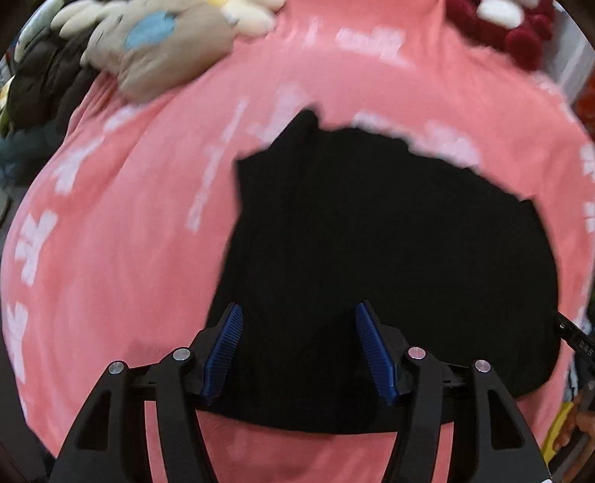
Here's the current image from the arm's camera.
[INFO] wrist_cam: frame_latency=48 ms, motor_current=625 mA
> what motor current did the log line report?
The log reported a motor current of 625 mA.
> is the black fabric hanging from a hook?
No, it's lying on a pink cloth surface.
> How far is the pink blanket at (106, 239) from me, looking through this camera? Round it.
7 inches
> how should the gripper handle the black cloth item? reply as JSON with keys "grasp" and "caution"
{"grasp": "pinch a single edge or corner of the fabric", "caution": "avoid catching the pink cloth underneath"}
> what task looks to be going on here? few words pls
Folding or spreading out a garment
